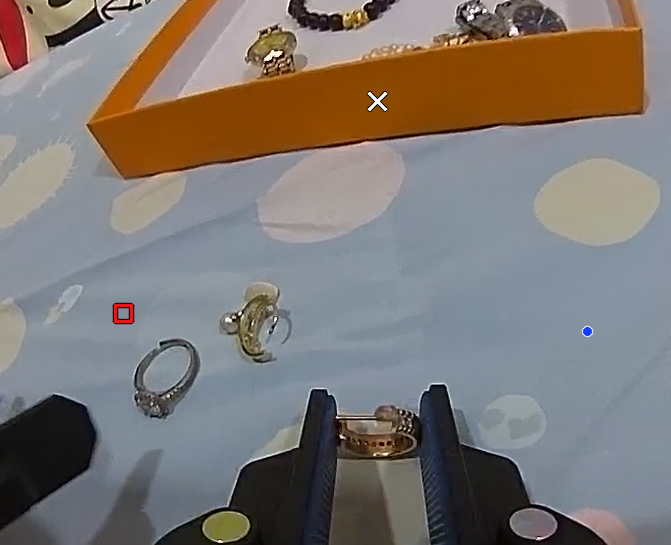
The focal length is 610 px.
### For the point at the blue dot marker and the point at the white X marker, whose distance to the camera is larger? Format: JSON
{"value": "point at the white X marker"}

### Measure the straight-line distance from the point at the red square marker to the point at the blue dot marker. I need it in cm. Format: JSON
{"value_cm": 14.0}

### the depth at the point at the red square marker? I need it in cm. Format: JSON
{"value_cm": 19.1}

